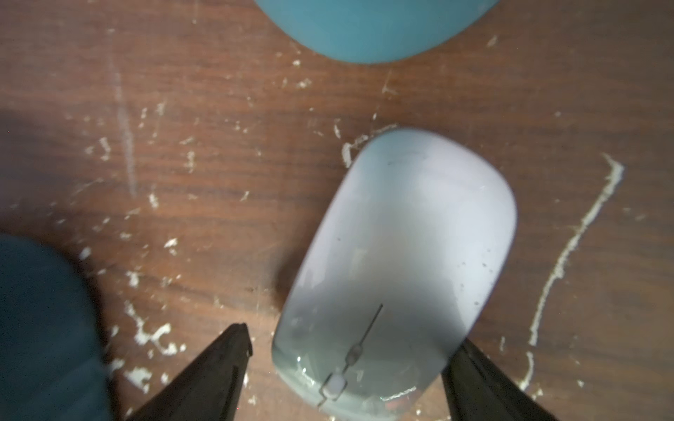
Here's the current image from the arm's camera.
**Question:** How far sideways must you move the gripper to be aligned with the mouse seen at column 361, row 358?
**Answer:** 0.008 metres right

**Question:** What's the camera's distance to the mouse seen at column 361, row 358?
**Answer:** approximately 0.080 metres

